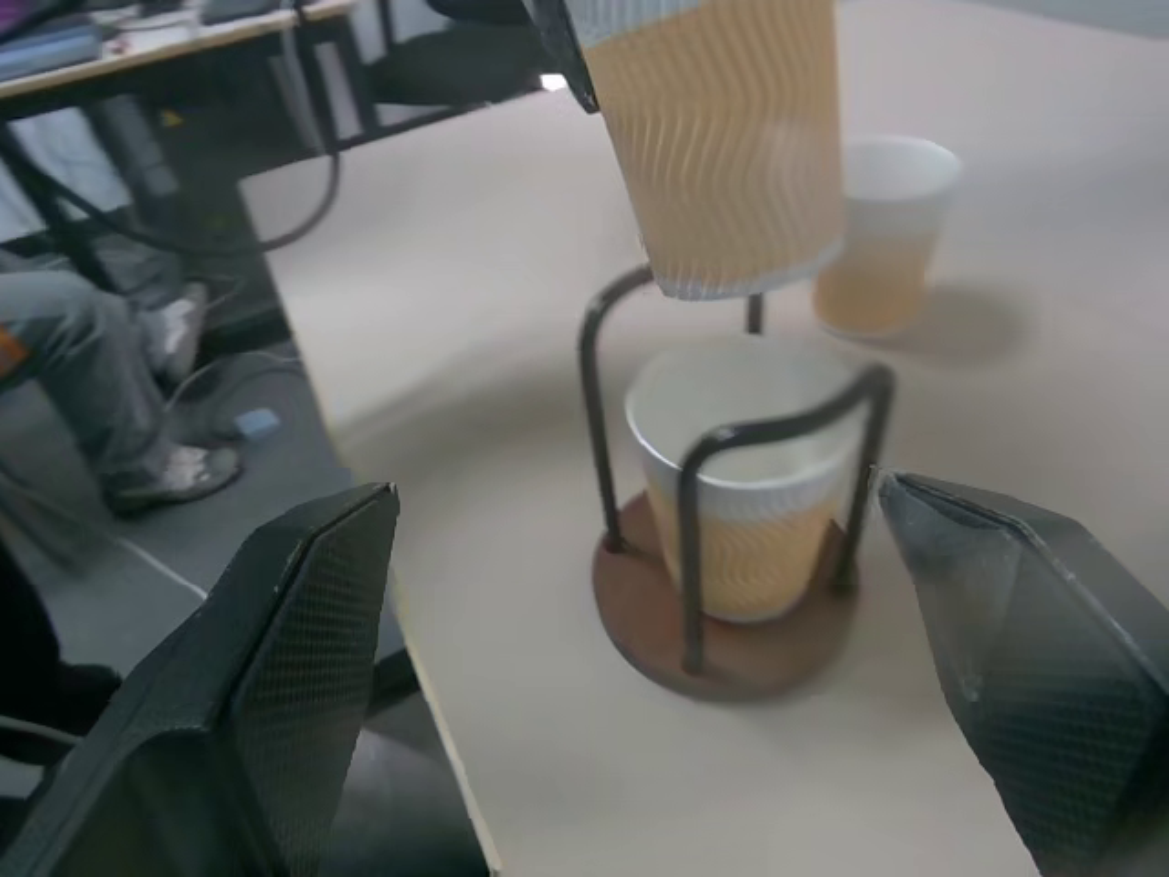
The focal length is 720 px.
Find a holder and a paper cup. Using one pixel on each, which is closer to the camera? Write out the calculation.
Holder: pixel (760, 658), depth ≈ 26.1 cm
Paper cup: pixel (899, 178), depth ≈ 36.5 cm
Comparison: 26.1 < 36.5
Answer: holder
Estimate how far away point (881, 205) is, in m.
0.334
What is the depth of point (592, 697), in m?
0.267
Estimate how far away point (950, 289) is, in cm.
41.0
